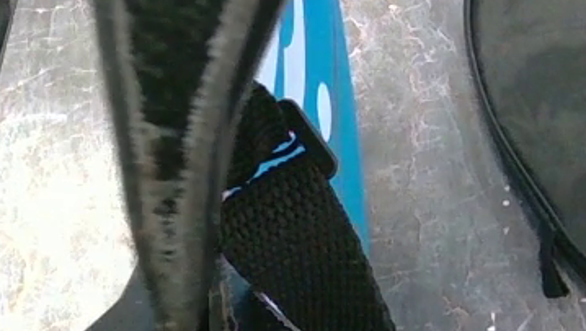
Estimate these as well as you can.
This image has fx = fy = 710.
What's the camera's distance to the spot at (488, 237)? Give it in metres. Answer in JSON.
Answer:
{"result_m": 0.349}
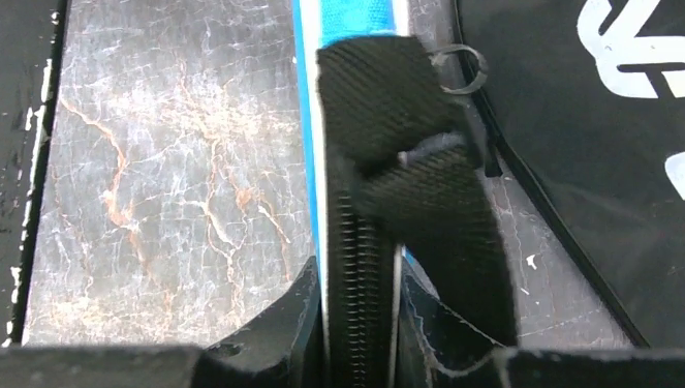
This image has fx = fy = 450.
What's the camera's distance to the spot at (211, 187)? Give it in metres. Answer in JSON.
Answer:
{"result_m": 0.319}
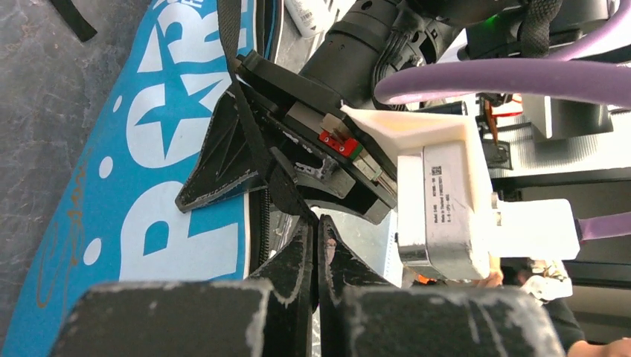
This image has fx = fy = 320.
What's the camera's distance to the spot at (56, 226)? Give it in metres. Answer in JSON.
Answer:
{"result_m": 0.265}
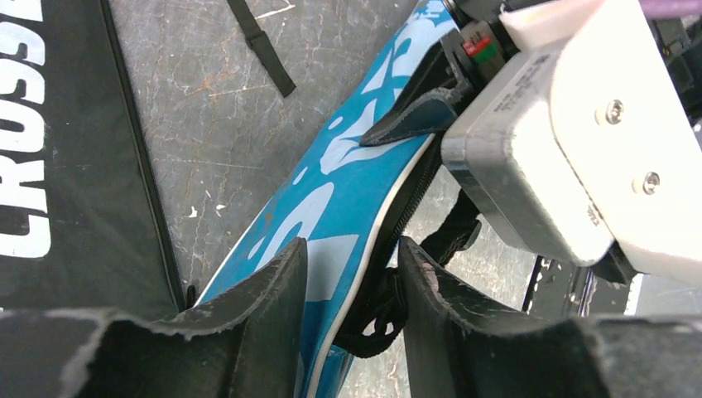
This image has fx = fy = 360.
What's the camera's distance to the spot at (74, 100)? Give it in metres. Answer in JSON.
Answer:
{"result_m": 0.319}
